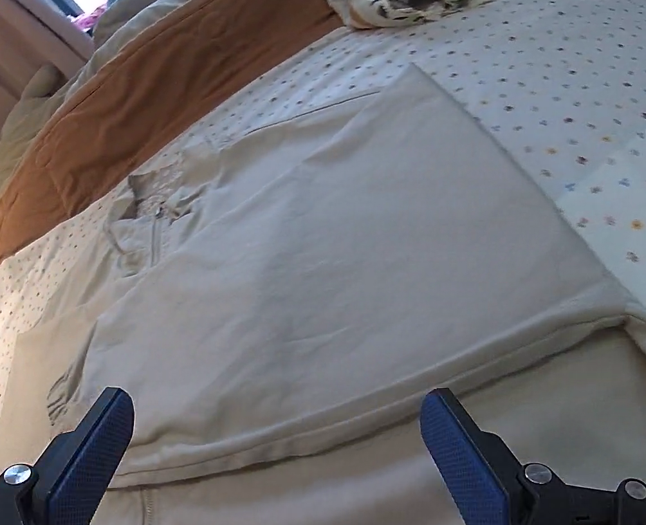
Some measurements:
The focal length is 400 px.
Input: Compared with the spot at [114, 507], is the spot at [95, 356] farther from the camera?
Output: Yes.
Input: does the spot at [565, 426] sit further than 6 cm away from the lens
Output: Yes.
Input: Distance of the spot at [520, 484] from the lens? In cm, please.
Output: 6.7
Input: how far away is the spot at [59, 317] from the camera in this shot
In cm, please.
Output: 35.5
Input: What distance separates the spot at [97, 488] from the camera? In cm, please.
Output: 7.4
